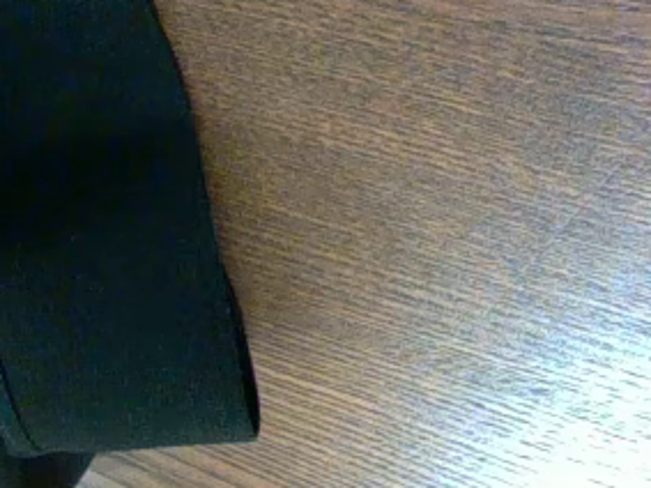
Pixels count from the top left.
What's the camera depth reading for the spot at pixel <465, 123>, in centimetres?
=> 17.2
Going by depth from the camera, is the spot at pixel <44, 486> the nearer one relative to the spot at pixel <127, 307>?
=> no
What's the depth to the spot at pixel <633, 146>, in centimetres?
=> 16.7
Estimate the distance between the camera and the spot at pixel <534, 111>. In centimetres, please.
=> 16.8
